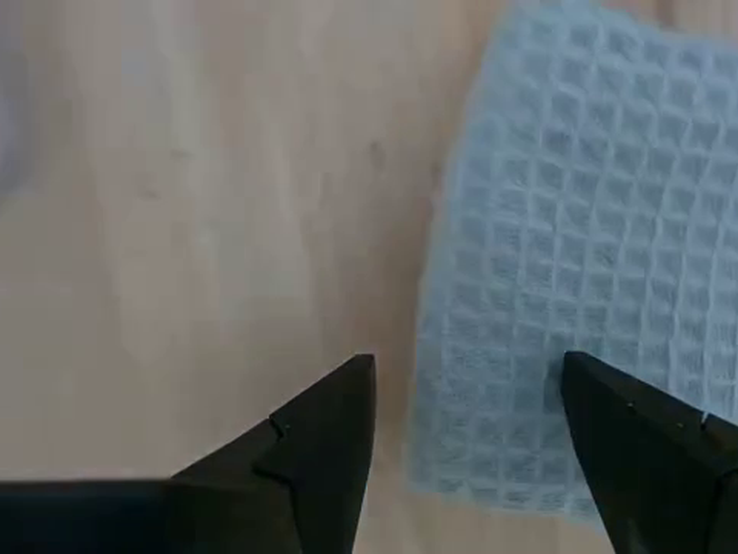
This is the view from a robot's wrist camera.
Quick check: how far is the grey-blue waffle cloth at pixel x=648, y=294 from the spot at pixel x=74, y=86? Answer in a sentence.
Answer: It's about 14.1 centimeters.
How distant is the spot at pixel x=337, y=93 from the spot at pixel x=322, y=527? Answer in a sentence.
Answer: It's about 9.5 centimeters.
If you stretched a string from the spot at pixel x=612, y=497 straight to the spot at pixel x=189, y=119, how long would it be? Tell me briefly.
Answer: Looks like 12.0 centimeters.
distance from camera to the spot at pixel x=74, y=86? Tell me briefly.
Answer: 12.4 centimeters or so.
